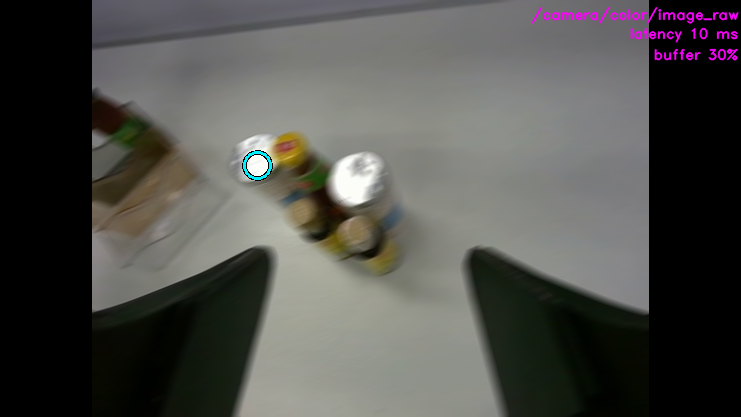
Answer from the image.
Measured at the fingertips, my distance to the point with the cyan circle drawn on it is 0.253 m.
